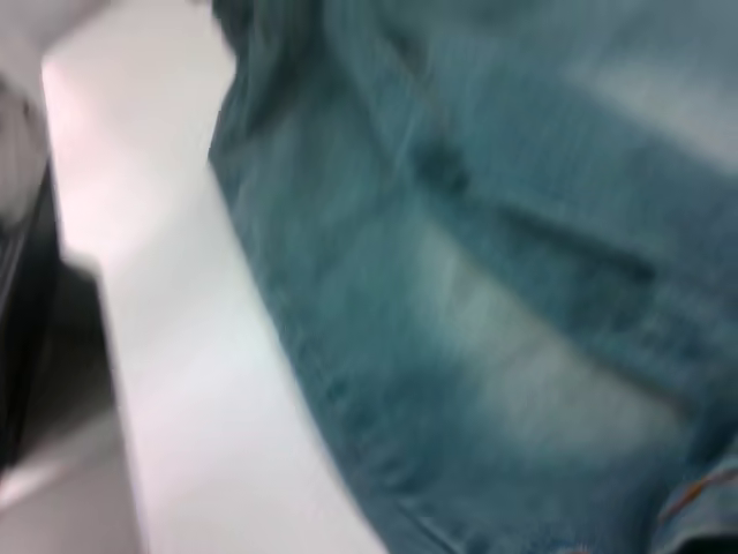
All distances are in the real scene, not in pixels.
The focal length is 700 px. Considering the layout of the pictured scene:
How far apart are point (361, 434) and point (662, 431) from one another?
0.389 ft

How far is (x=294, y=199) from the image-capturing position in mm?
416

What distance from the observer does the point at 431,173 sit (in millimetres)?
364

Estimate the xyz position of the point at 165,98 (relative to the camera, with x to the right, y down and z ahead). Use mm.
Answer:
(-176, -150, 587)

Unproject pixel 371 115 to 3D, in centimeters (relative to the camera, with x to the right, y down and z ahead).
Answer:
(-0.3, -9.6, 41.1)

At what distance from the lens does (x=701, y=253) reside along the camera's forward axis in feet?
0.90

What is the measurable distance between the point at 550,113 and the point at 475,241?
0.08 meters

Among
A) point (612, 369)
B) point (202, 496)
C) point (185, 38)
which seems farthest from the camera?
point (185, 38)

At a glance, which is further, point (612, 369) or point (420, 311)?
point (420, 311)

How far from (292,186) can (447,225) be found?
121mm

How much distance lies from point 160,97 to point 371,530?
0.45 metres

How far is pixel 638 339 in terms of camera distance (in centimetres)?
26.4

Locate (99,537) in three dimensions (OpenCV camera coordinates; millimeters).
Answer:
(-300, 280, 765)

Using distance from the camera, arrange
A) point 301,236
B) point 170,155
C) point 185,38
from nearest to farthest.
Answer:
point 301,236 → point 170,155 → point 185,38

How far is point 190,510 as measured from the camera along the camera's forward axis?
1.040ft

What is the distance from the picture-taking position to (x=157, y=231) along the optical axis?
47.2 cm

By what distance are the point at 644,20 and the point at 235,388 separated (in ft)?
0.93

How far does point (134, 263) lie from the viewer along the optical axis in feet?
1.51

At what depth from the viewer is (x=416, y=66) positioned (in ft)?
1.36

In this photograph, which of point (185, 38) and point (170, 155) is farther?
point (185, 38)

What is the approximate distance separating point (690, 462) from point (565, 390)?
5.0 centimetres

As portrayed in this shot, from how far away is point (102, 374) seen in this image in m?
0.74
